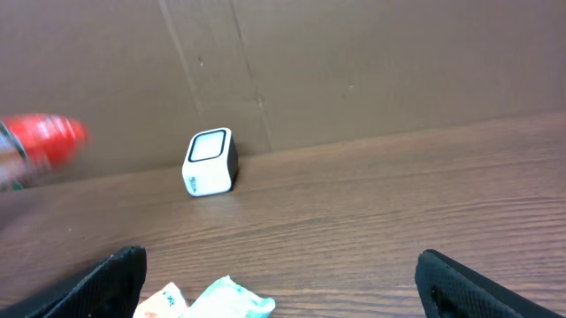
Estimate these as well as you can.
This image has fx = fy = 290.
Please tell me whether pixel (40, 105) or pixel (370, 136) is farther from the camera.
pixel (40, 105)

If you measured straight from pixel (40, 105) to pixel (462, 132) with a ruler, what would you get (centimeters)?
98.7

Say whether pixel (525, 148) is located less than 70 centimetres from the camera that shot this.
yes

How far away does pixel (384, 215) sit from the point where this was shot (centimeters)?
37.9

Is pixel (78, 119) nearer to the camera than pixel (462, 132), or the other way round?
pixel (462, 132)

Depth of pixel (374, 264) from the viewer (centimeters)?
31.2

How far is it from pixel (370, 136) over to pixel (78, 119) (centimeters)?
72.3

